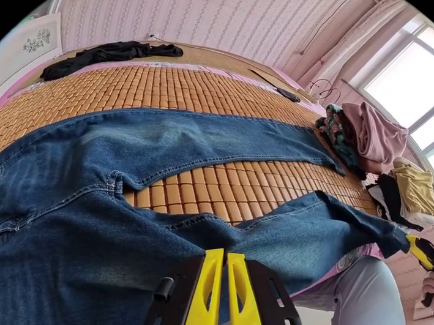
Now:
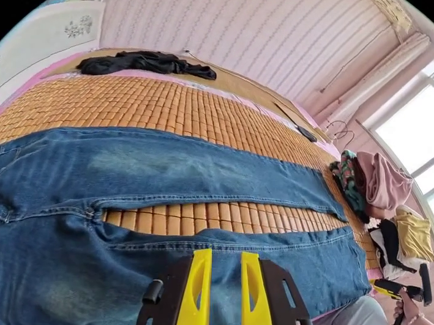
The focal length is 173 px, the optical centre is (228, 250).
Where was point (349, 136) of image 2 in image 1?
[336, 94]
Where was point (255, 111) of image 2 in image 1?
[226, 77]
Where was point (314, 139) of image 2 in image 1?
[297, 99]
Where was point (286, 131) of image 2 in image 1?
[263, 93]
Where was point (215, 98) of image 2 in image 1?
[180, 72]
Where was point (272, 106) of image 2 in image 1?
[247, 72]
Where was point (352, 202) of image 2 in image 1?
[344, 158]
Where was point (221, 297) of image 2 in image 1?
hidden
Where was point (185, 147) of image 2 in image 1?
[141, 120]
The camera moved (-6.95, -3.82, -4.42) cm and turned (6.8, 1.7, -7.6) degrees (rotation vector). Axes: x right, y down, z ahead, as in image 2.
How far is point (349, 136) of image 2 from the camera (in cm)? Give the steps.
Match in image 1: (336, 94)
Lens distortion: too large to triangulate
Estimated depth ~ 161.0 cm
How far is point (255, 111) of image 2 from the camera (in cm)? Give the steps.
Match in image 1: (226, 77)
Lens distortion: too large to triangulate
Estimated depth ~ 80.1 cm
